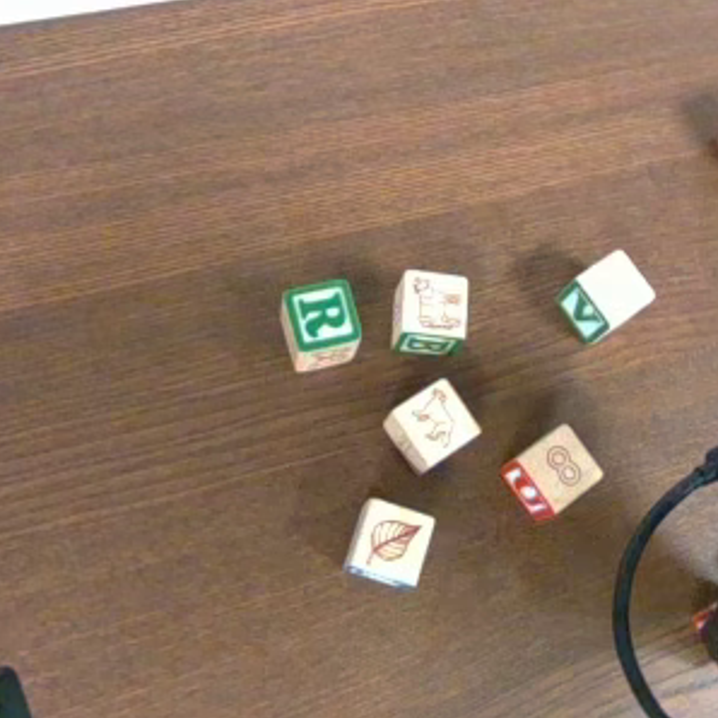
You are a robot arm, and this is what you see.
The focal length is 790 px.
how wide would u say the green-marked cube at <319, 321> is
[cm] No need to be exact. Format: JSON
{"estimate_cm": 3}
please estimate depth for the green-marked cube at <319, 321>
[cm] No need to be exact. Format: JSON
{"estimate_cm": 35}
